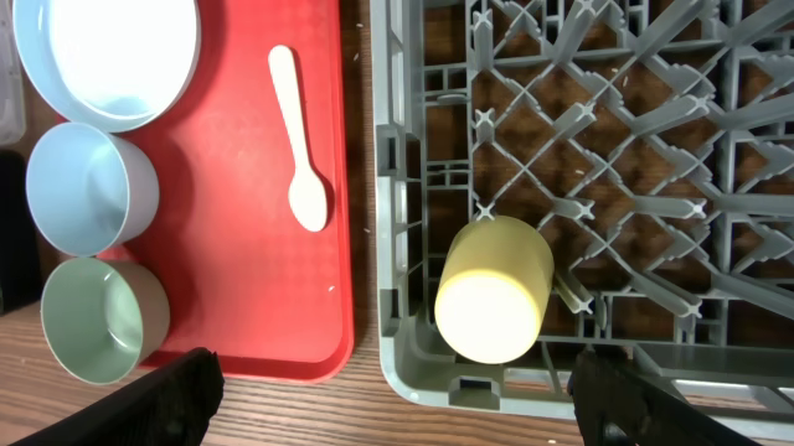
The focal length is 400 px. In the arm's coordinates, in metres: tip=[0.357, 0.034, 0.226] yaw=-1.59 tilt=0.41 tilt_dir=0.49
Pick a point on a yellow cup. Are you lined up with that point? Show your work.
Yellow cup: at (494, 289)
Where the gripper would land: (445, 265)
Gap right in the image ~ 0.027 m
Gap up in the image ~ -0.008 m
Image right, in the arm's axes = (cos(yaw), sin(yaw)) = (cos(-1.59), sin(-1.59)) = (-0.019, -1.000)
Image up, in the arm's axes = (-sin(yaw), cos(yaw)) = (1.000, -0.019)
Move = gap right * image right + gap up * image up = 0.027 * (-0.019, -1.000) + (-0.008) * (1.000, -0.019) = (-0.009, -0.027) m
New position = tip + move = (0.357, 0.034) + (-0.009, -0.027) = (0.348, 0.007) m
Distance to move = sqrt((-0.009)**2 + (-0.027)**2) = 0.028 m
Lined up (within 0.02 m)? 0.028 >= 0.02, so no
